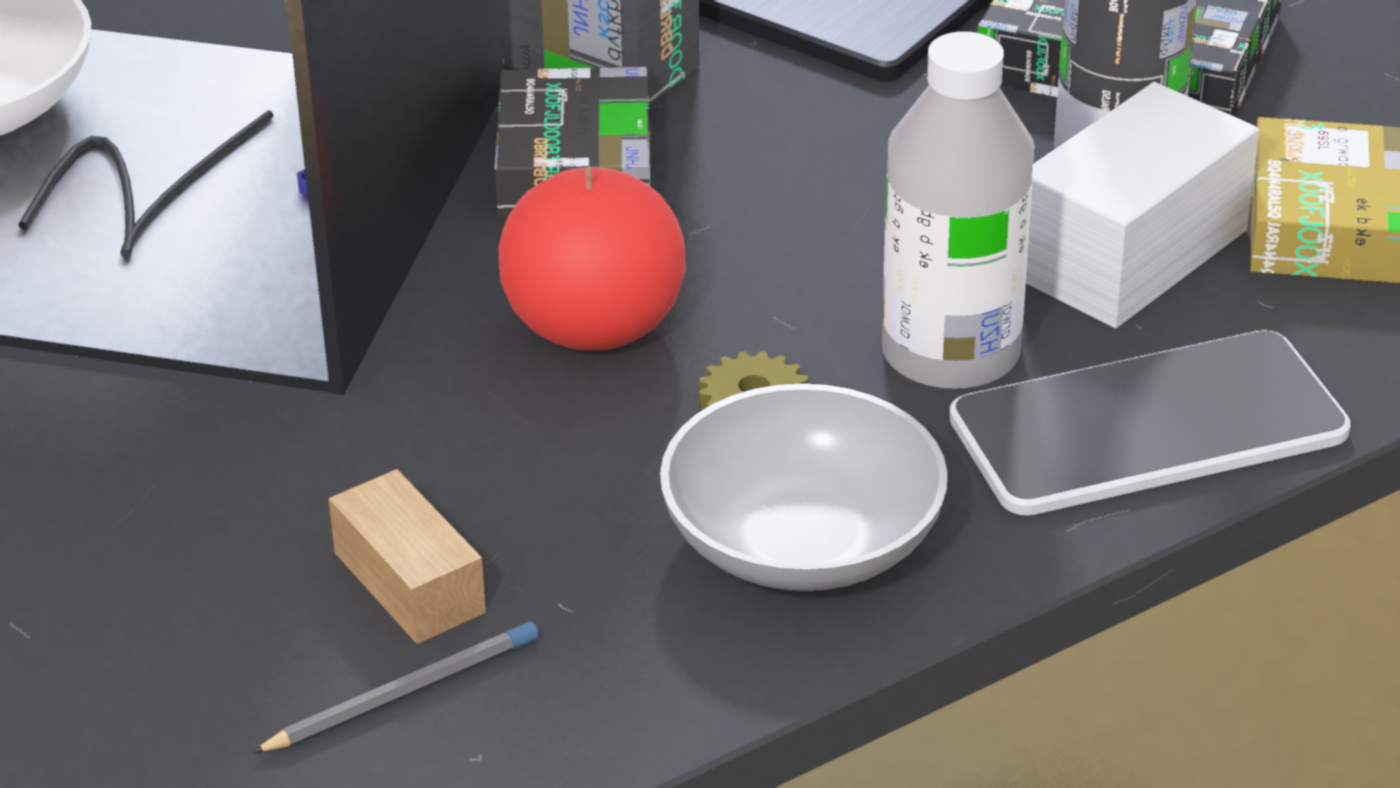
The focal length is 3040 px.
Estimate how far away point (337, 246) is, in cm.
126.4
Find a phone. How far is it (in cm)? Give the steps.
Location: (1147, 422)
Edge pixels: (974, 460), (1321, 383)
Size in pixels = sqrt((1321 - 974)^2 + (460 - 383)^2) = 355 px
True size ≈ 15.7 cm
Distance = focal length * true size / size in pixels = 3040 * 15.7 / 355 = 134.4 cm
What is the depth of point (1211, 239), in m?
1.363
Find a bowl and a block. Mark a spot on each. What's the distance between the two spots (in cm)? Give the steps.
Bowl: pixel (803, 485), depth ≈ 124.4 cm
Block: pixel (407, 556), depth ≈ 117.6 cm
Offset in the image plane ≈ 15.7 cm
Depth offset = 124.4 - 117.6 = 6.8 cm
Straight-line distance = sqrt(offset in the image plane^2 + depth offset^2) = sqrt(15.7^2 + 6.8^2) = 17.1 cm
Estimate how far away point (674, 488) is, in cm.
121.3
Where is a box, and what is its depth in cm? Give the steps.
Location: (569, 126)
Edge pixels: (497, 143), (648, 140)
Size in pixels = sqrt((648 - 497)^2 + (143 - 140)^2) = 151 px
True size ≈ 7.0 cm
Distance = focal length * true size / size in pixels = 3040 * 7.0 / 151 = 140.9 cm
